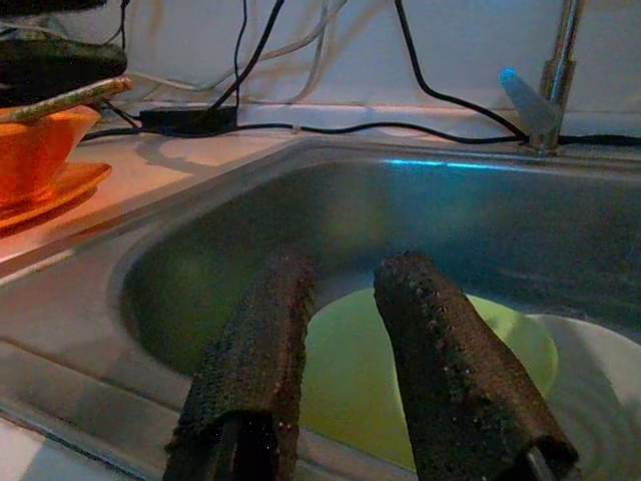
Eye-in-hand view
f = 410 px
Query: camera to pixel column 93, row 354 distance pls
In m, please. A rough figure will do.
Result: 0.15 m
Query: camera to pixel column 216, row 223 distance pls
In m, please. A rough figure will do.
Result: 0.31 m
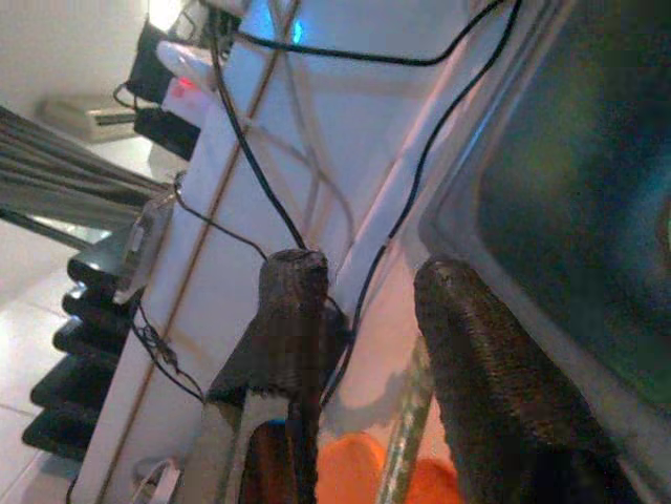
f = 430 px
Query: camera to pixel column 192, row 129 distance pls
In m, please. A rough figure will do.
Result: 0.49 m
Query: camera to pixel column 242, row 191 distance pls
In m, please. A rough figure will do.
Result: 0.45 m
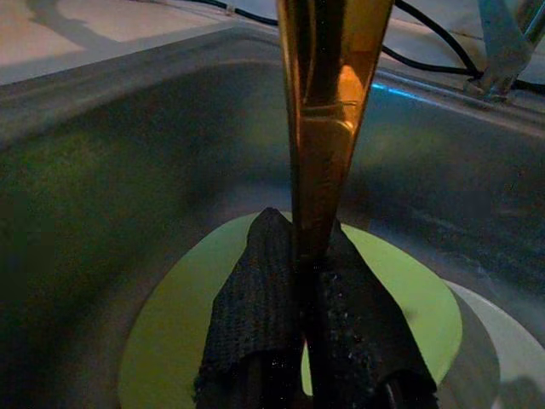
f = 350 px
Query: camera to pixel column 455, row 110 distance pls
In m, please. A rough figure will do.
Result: 0.30 m
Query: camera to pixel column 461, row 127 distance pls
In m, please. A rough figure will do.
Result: 0.30 m
